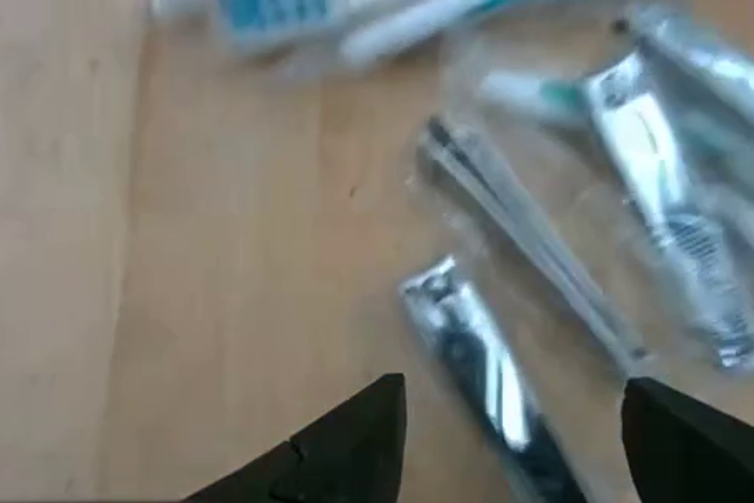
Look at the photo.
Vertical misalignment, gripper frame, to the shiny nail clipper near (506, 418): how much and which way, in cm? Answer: Down: 0.9 cm
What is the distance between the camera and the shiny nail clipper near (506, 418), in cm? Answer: Roughly 11.7 cm
